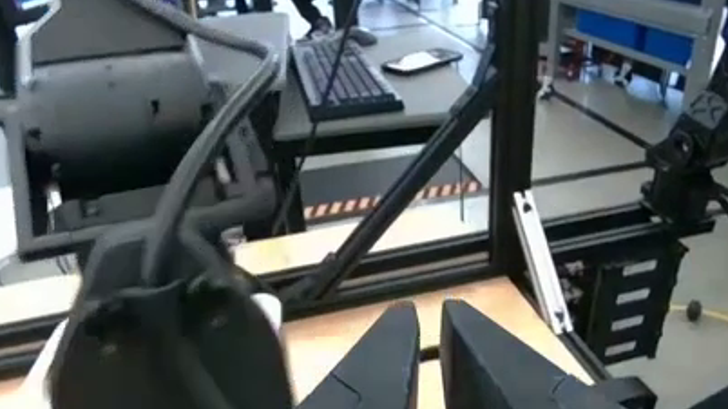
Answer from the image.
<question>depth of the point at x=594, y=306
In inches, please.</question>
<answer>It's about 27.8 in away.</answer>
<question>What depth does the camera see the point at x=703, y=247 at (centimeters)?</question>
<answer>Around 210.8 cm.</answer>
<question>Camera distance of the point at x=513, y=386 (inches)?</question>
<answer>It's roughly 2.8 in from the lens.</answer>
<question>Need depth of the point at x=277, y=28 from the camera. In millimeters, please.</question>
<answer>I'd say 1318 mm.</answer>
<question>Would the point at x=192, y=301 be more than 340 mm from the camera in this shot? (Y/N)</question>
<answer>N.</answer>
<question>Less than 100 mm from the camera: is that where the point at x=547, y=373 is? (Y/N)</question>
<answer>Y.</answer>
